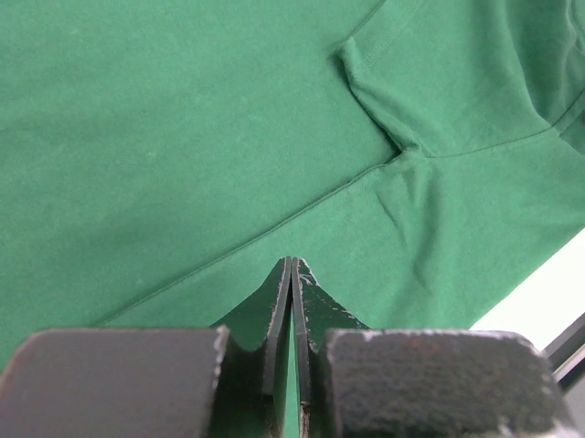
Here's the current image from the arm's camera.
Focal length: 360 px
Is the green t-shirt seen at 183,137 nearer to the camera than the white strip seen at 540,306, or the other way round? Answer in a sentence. The green t-shirt is the nearer one.
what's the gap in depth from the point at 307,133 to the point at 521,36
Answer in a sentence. I'd say 1.5 in.
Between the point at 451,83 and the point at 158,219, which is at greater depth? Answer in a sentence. The point at 451,83 sits farther back.
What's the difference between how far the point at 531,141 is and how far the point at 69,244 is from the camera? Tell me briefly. Estimated 3.0 in.
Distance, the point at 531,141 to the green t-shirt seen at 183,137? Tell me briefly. Around 10.0 in.
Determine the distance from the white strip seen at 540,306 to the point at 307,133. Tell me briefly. Estimated: 8.8 in.
